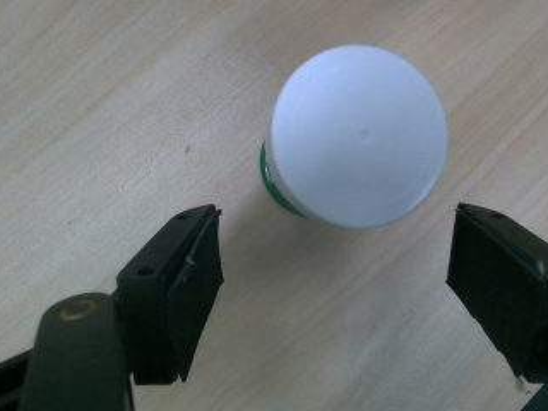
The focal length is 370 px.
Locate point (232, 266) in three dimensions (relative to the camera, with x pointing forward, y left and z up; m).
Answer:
(0.132, 0.014, -0.021)

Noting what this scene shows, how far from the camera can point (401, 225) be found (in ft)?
0.452

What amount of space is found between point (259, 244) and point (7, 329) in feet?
0.278

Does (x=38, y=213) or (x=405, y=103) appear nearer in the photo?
(x=405, y=103)

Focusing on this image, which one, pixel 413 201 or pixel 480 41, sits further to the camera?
pixel 480 41

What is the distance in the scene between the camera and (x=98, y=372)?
0.052m

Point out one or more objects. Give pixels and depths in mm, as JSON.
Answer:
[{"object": "jar", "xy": [357, 137], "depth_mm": 80}]

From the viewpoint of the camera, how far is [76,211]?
0.415 ft

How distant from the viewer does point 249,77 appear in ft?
0.432

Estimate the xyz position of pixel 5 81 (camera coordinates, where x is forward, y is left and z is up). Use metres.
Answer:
(0.124, 0.085, 0.040)

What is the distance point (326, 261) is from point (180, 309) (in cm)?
7.2

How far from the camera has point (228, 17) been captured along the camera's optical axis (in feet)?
0.429

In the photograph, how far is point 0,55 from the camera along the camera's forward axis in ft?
0.406

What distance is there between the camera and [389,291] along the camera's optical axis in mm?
138

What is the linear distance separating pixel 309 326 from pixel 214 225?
0.207 ft

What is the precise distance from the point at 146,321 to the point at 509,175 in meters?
0.143

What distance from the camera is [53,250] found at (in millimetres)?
126
